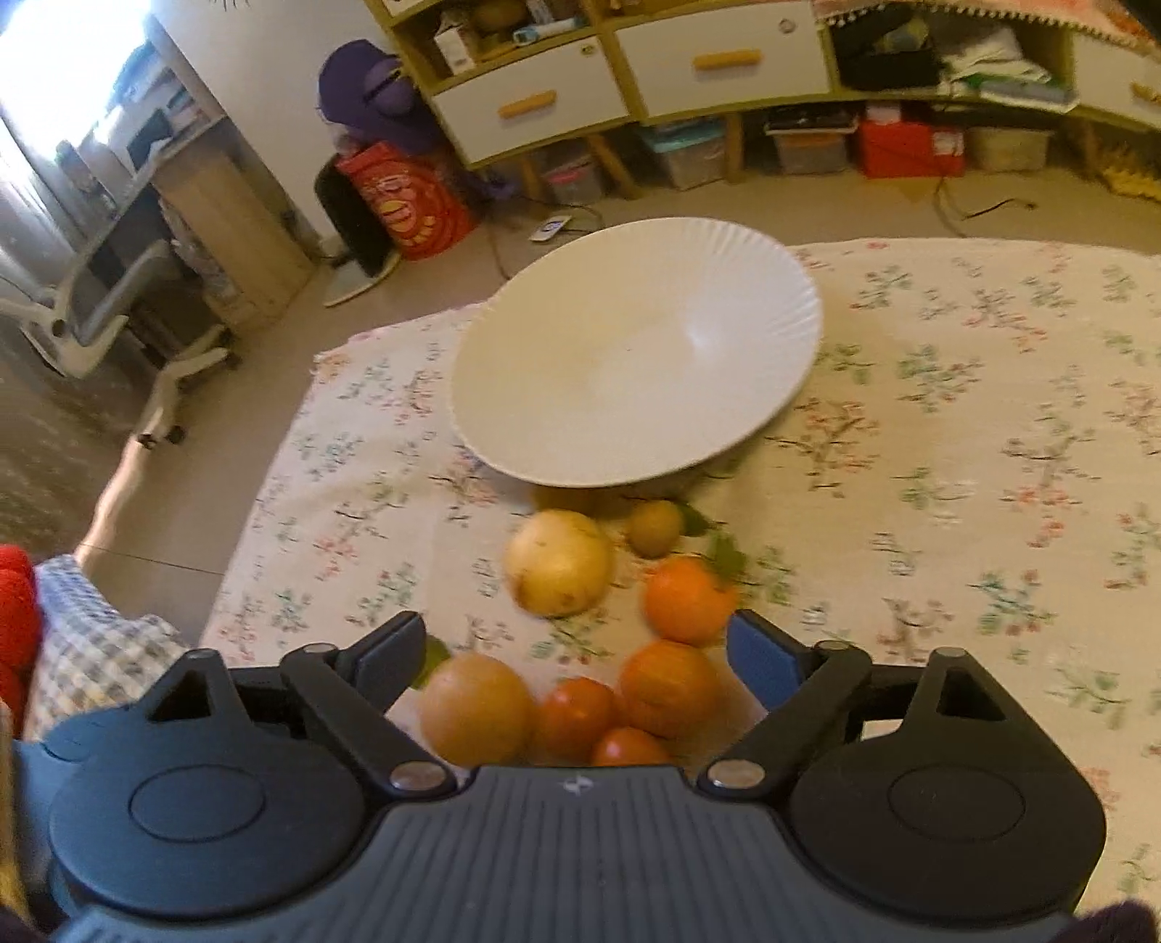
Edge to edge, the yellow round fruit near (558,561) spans 4.9 centimetres.
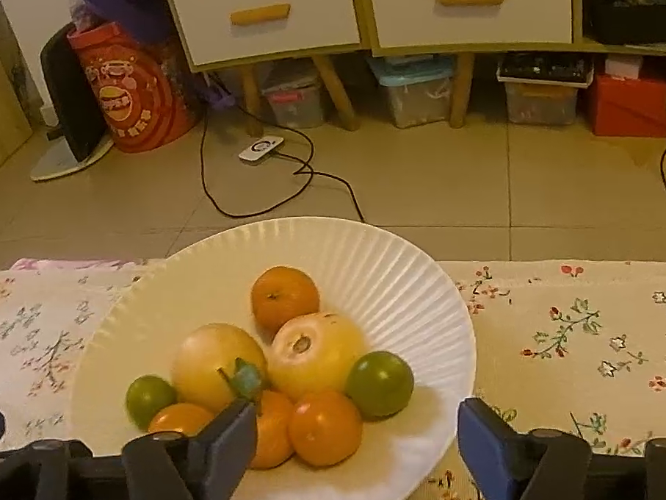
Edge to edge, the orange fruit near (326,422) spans 3.2 centimetres.
